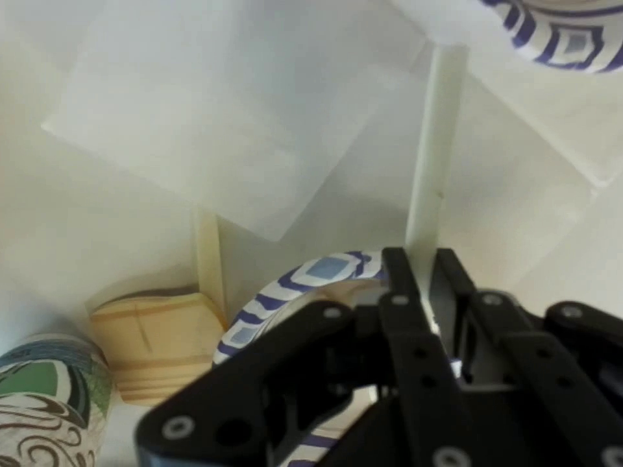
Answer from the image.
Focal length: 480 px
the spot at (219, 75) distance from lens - 0.213 meters
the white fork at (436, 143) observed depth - 0.150 meters
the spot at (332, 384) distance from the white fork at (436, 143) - 0.081 meters
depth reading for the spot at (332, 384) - 0.122 meters
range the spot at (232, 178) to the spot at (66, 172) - 0.075 meters
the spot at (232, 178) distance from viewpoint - 0.230 meters
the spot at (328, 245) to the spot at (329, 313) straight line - 0.130 meters
